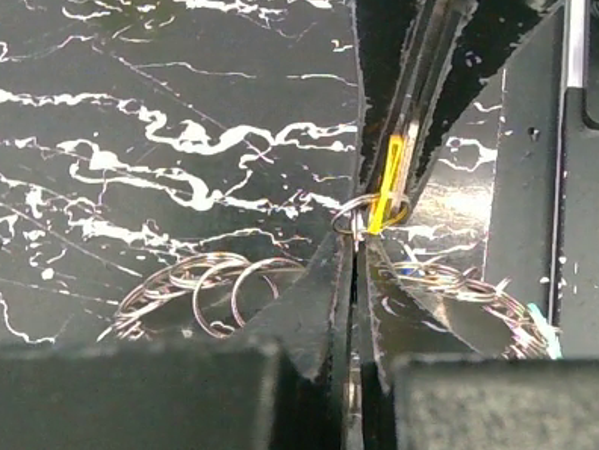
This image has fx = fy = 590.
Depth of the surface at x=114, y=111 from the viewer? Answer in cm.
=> 42.0 centimeters
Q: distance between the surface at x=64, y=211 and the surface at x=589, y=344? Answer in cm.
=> 32.6 centimeters
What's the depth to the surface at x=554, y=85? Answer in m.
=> 0.389 meters
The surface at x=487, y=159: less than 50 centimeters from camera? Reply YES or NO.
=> YES
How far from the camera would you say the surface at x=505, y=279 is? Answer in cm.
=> 33.6 centimeters
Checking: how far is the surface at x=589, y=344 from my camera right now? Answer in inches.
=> 12.2 inches
